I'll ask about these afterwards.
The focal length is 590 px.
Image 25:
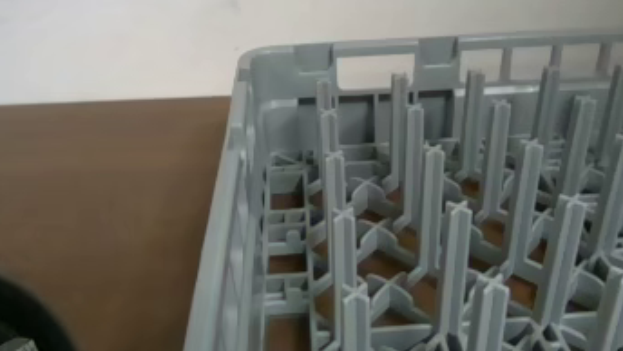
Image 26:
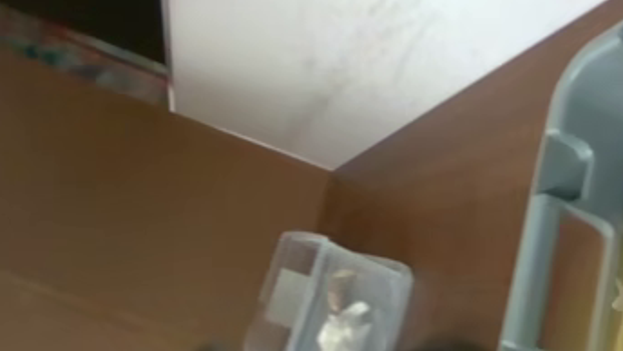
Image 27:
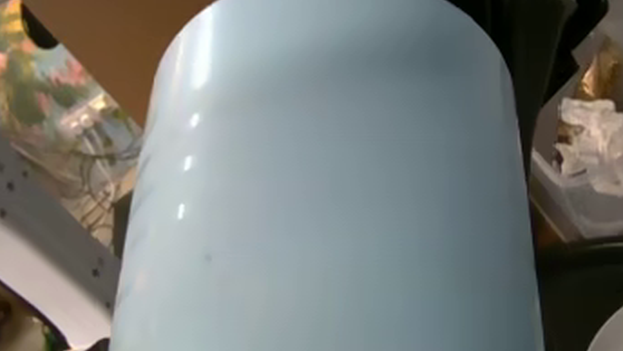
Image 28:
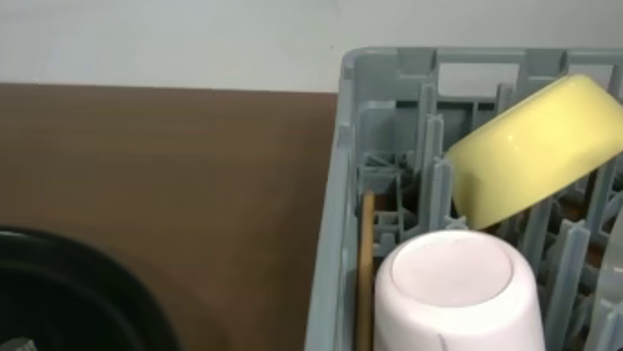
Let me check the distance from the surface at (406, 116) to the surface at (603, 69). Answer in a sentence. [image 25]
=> A string stretched from the surface at (406, 116) to the surface at (603, 69) would measure 17.5cm.
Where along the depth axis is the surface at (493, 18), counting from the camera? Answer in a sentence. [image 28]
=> The z-distance from the camera to the surface at (493, 18) is 56.9cm.
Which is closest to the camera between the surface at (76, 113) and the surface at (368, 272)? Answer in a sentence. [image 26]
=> Of the surface at (76, 113) and the surface at (368, 272), the lower depth value goes to the surface at (368, 272).
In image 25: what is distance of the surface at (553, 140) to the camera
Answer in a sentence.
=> The z-distance from the camera to the surface at (553, 140) is 45.6cm.
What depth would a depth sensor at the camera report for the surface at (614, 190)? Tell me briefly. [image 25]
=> The surface at (614, 190) sits 33.0cm from the camera.
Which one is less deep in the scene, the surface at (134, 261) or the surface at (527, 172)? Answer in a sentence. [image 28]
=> Depth-wise, of the surface at (134, 261) and the surface at (527, 172), the nearer is the surface at (527, 172).
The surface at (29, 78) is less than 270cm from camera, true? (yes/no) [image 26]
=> Yes
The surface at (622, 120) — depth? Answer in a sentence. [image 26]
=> The range from the camera to the surface at (622, 120) is 26.2cm.
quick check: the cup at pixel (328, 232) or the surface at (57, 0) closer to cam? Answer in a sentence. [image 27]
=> Between the cup at pixel (328, 232) and the surface at (57, 0), the one that comes first in depth is the cup at pixel (328, 232).
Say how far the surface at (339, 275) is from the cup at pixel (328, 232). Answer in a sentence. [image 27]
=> The estimated distance from the cup at pixel (328, 232) to the surface at (339, 275) is 0.6cm.
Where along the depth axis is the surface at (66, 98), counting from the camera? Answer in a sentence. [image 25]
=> Seen from the camera, the surface at (66, 98) lies at a depth of 64.1cm.
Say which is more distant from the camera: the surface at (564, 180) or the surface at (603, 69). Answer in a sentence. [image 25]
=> Between the surface at (564, 180) and the surface at (603, 69), the one lying at greater depth is the surface at (603, 69).
